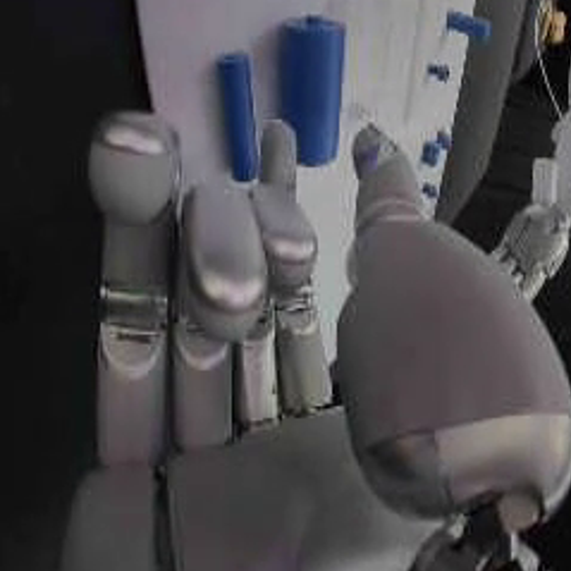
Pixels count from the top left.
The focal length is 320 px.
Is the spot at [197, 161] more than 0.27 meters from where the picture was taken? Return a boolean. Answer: false
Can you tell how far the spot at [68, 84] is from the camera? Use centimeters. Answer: approximately 9.3 centimeters
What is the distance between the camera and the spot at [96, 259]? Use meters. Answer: approximately 0.133 meters
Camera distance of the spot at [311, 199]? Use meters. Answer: approximately 0.212 meters
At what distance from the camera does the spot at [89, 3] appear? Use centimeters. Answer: approximately 8.4 centimeters
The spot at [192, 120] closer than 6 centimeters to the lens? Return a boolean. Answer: false
